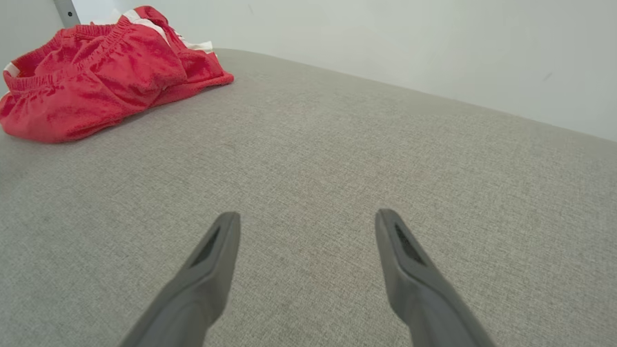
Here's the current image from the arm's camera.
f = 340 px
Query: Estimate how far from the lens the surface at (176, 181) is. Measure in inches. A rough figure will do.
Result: Its depth is about 11 inches.
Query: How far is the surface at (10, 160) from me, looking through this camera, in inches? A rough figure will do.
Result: Roughly 13 inches.
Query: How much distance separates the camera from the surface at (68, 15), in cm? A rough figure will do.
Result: Depth: 102 centimetres.
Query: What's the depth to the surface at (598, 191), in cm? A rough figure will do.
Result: Close to 24 centimetres.
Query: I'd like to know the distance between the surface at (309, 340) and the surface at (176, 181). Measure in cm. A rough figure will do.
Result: My estimate is 17 centimetres.
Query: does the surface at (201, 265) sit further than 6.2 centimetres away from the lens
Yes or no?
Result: Yes.
